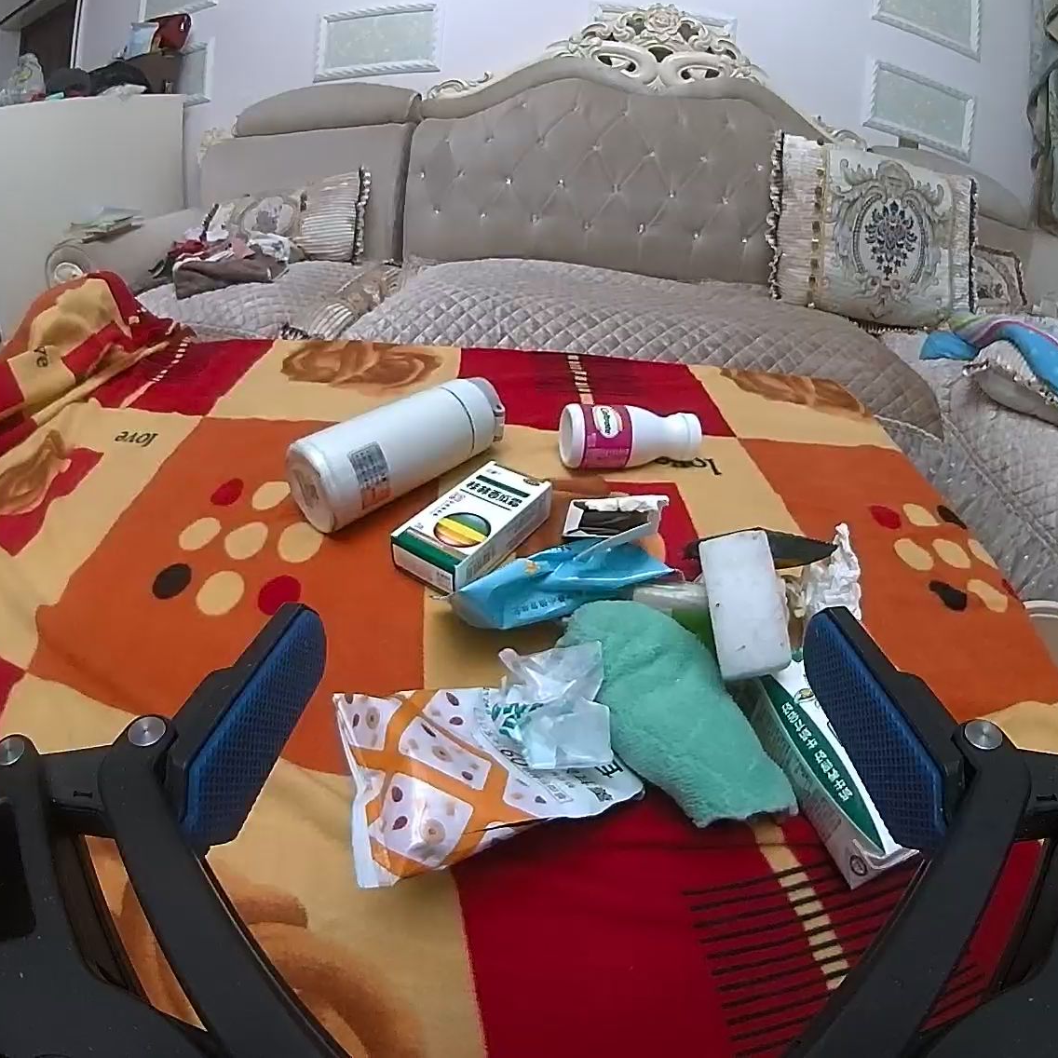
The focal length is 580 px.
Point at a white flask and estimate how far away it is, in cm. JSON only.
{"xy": [363, 463], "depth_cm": 34.7}
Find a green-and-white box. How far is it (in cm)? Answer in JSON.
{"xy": [471, 530], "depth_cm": 33.3}
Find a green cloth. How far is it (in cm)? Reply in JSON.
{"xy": [678, 727], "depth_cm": 20.4}
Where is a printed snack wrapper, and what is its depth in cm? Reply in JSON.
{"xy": [440, 786], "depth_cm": 16.1}
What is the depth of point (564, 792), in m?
0.184
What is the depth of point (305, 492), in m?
0.350
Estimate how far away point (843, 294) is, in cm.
142.7
